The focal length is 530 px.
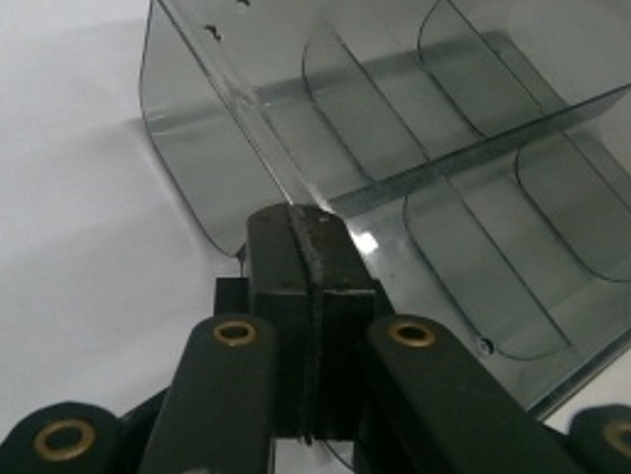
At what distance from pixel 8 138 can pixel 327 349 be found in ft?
0.364

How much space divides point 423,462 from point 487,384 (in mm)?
13

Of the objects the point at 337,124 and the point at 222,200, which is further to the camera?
the point at 337,124

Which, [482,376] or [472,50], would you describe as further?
[472,50]

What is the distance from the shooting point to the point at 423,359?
2.76 inches

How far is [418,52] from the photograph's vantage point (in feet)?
0.736

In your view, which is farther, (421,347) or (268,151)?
(268,151)

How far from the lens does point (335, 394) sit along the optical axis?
0.269ft

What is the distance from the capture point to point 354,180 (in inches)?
6.94

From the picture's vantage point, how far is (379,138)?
0.627 ft

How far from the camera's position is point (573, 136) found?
0.234m

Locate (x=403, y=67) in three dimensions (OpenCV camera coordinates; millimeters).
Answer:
(34, -66, 216)

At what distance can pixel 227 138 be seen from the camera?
0.111m

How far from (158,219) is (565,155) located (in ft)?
0.544

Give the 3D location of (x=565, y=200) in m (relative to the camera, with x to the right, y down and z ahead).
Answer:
(0.092, -0.014, 0.214)

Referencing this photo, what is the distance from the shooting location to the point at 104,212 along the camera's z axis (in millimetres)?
137

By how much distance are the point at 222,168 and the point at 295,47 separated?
0.070 metres
